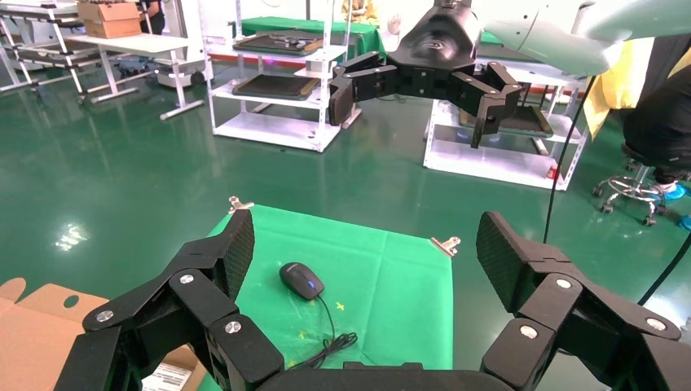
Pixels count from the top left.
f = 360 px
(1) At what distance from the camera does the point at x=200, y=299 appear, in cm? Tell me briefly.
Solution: Roughly 9.6 centimetres from the viewpoint.
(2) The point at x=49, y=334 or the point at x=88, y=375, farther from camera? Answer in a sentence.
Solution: The point at x=49, y=334 is deeper.
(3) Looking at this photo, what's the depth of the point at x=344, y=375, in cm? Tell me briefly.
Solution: Roughly 7.1 centimetres.
